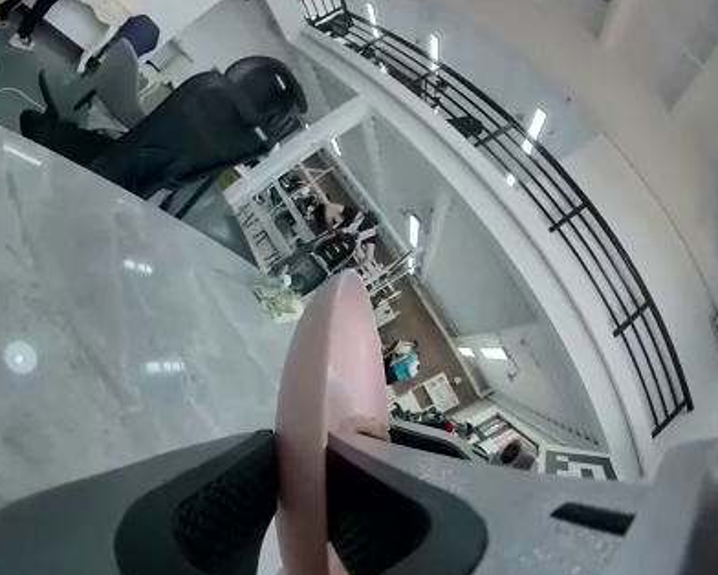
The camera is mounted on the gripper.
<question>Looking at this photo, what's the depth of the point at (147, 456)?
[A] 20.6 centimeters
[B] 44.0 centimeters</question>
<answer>A</answer>
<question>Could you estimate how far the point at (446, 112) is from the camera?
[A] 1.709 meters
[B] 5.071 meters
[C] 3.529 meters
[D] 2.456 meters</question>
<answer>C</answer>
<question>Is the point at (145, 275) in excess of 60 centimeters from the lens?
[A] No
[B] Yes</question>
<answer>A</answer>
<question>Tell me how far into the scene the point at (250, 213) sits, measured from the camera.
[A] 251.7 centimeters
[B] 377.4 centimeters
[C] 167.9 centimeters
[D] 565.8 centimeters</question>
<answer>B</answer>
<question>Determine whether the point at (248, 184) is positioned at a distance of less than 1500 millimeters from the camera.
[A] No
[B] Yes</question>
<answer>A</answer>
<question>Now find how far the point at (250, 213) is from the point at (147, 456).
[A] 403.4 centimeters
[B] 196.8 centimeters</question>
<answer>A</answer>
